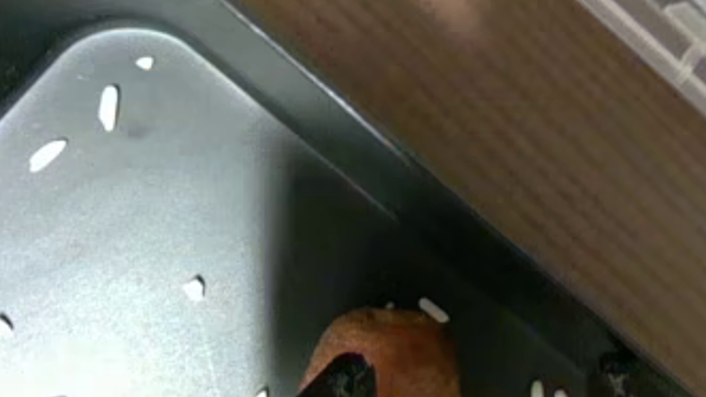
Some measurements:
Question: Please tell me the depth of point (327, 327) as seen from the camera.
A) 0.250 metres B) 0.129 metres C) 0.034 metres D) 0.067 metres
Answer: B

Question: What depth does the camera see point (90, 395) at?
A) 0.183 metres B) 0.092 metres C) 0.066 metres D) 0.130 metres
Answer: D

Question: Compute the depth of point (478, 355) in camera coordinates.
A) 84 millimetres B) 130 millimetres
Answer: B

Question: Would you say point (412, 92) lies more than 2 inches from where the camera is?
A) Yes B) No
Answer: A

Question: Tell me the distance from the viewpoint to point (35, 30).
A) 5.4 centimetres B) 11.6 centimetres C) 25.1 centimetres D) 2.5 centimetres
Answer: B

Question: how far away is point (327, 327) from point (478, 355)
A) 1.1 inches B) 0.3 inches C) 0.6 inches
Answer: A

